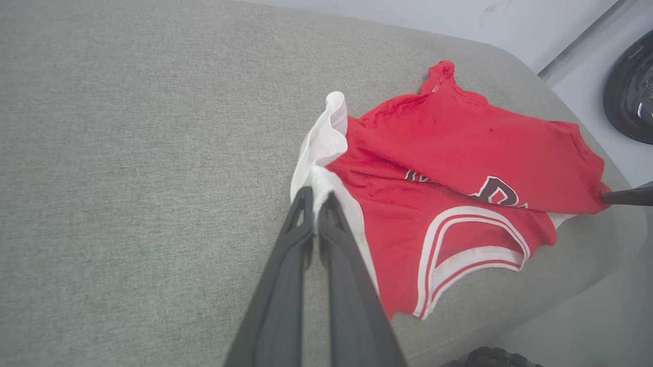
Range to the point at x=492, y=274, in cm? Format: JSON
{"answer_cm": 25.7}
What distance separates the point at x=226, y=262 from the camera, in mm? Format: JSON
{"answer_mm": 185}
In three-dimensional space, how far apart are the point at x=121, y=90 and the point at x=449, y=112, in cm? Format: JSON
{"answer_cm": 36.5}
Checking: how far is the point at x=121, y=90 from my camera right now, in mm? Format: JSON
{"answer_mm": 229}
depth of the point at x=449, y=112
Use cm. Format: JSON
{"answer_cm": 32.7}
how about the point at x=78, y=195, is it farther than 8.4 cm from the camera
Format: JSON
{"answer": true}
